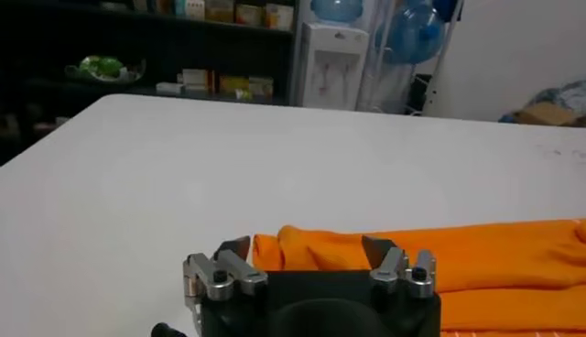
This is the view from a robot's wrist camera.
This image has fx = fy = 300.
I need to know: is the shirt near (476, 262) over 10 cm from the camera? yes
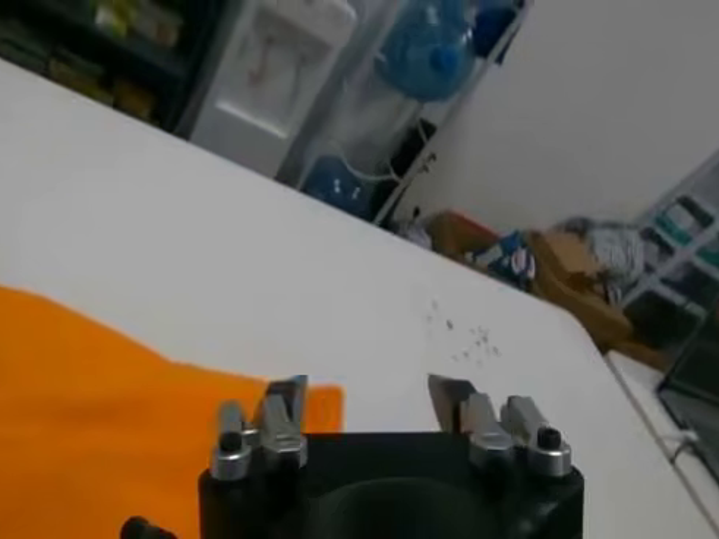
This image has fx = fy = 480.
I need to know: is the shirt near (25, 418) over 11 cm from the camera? yes
